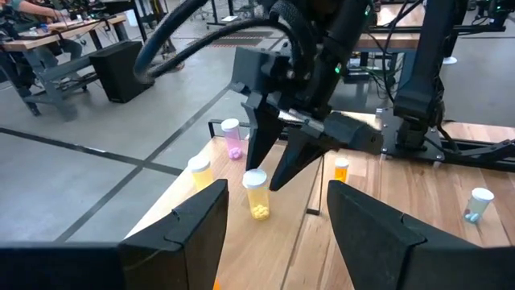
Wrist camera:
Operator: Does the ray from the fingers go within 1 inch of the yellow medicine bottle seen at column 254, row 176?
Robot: Nope
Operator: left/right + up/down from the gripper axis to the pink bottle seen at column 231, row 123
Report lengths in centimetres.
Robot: Left 5.2 centimetres, down 4.4 centimetres
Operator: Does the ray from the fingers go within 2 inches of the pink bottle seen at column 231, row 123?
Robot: Nope
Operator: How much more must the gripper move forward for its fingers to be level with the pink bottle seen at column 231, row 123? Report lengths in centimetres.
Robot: 27.7 centimetres
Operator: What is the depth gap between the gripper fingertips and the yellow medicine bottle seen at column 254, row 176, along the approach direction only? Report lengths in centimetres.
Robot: 16.0 centimetres
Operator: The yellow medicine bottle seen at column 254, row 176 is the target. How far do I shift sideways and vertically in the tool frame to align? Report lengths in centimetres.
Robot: Left 1.6 centimetres, down 7.2 centimetres
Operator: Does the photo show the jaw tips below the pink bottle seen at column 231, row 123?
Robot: Yep
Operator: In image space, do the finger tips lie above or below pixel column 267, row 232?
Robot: Above
